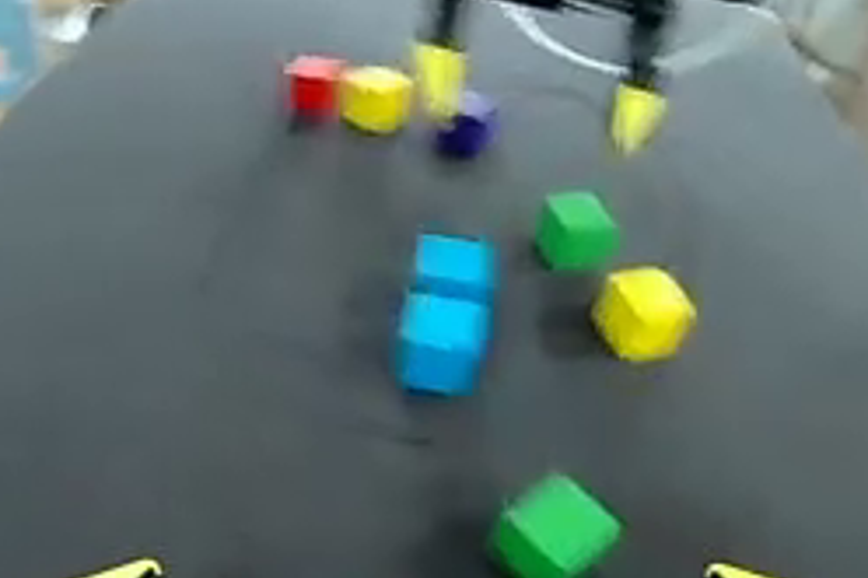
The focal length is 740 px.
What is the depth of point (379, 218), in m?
0.414
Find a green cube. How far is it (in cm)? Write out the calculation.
Pixel: (554, 534)
Edge pixels: (515, 573), (589, 499)
Size in the image = √((589 − 515)² + (573 − 499)²) = 105 px
True size ≈ 3.9 cm
Depth = focal length × true size / size in the image = 740 × 3.9 / 105 = 27.5 cm
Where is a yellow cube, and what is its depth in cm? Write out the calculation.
Pixel: (642, 310)
Edge pixels: (596, 313), (694, 313)
Size in the image = 694 − 596 = 98 px
True size ≈ 4.9 cm
Depth = focal length × true size / size in the image = 740 × 4.9 / 98 = 37.0 cm
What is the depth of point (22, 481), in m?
0.266
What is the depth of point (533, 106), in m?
0.529
